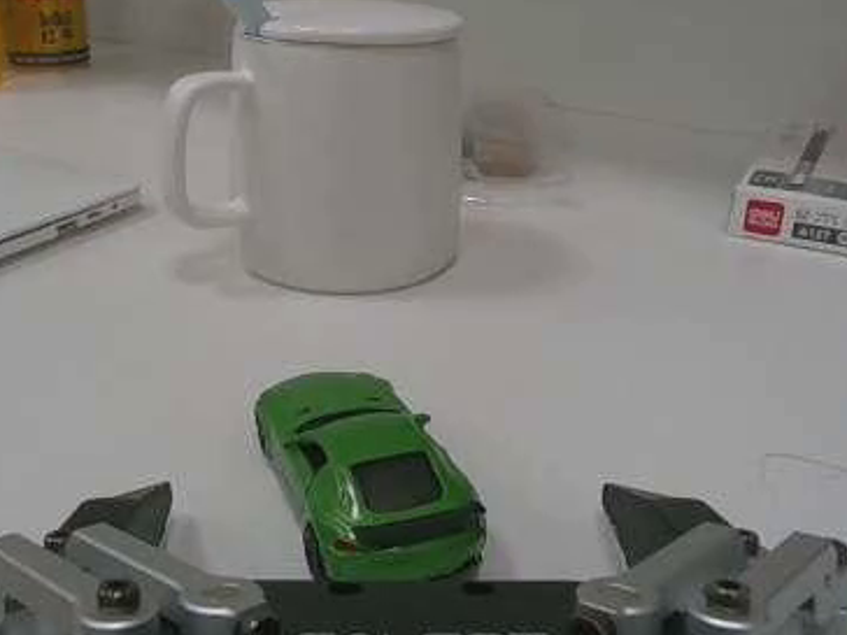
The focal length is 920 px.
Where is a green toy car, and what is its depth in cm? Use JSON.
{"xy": [389, 508], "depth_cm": 18.8}
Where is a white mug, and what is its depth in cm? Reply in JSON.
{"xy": [343, 89], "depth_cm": 30.7}
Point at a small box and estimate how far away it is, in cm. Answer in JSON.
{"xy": [813, 194], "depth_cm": 37.9}
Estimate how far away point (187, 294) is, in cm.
33.6
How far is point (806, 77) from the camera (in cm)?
52.3
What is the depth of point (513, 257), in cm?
37.5
